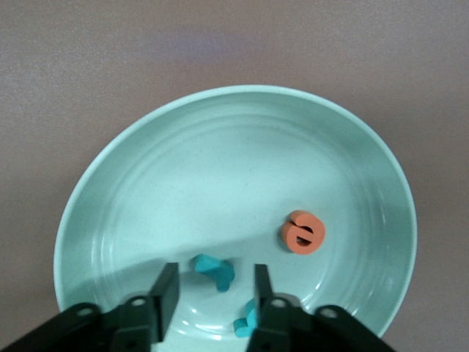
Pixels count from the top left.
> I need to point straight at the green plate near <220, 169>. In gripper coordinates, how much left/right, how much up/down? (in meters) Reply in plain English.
The alignment correction needed for the green plate near <220, 169> in gripper coordinates is 0.002 meters to the right and 0.064 meters up.
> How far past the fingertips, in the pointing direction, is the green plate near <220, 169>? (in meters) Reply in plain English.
The along-axis distance from the fingertips to the green plate near <220, 169> works out to 0.005 meters.
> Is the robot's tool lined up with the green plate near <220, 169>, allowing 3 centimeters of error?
No
